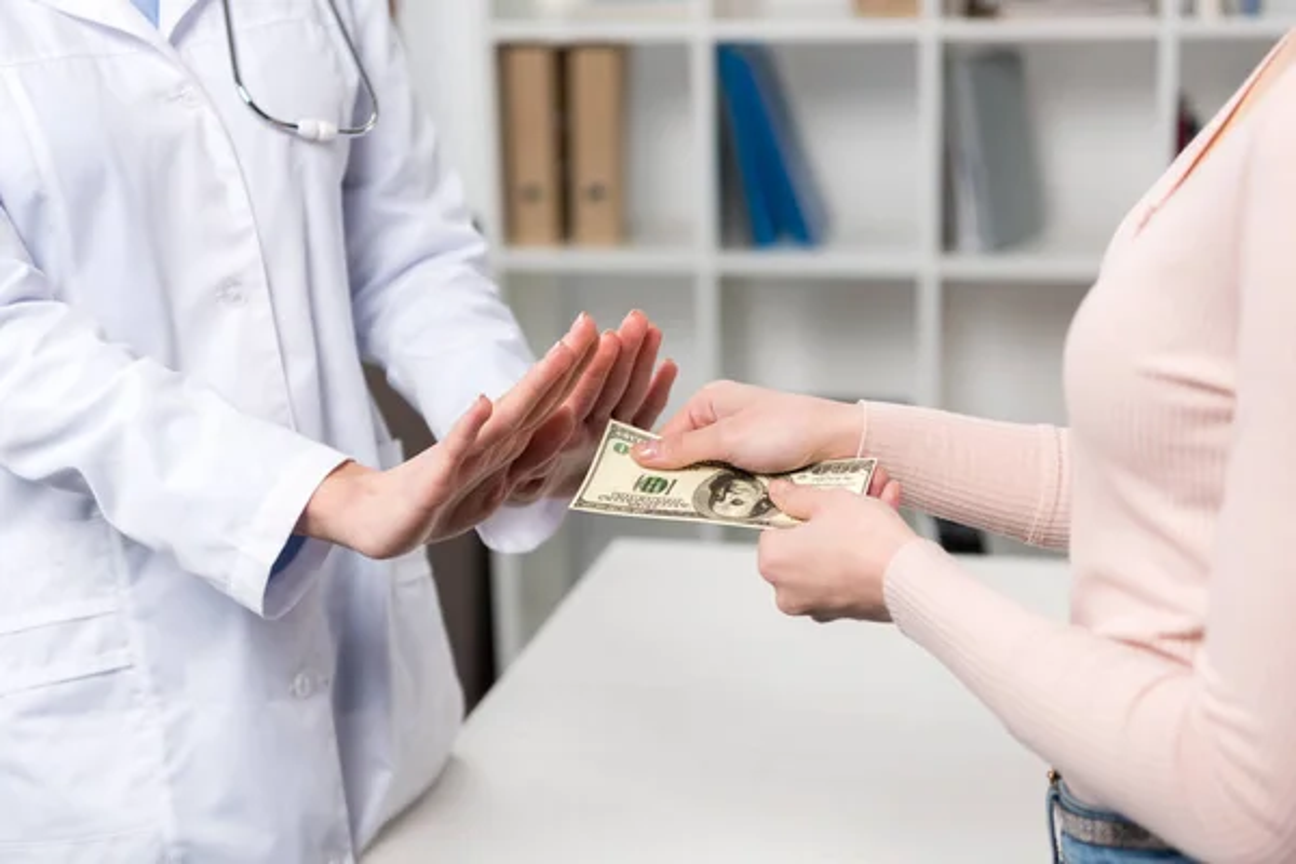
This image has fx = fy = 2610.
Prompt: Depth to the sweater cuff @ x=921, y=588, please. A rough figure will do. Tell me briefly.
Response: Somewhere near 1.4 m.

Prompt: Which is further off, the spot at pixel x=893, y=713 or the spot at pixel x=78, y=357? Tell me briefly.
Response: The spot at pixel x=893, y=713 is the farther one.

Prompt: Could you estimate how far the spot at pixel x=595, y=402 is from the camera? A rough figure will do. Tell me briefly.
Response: Looks like 1.7 m.

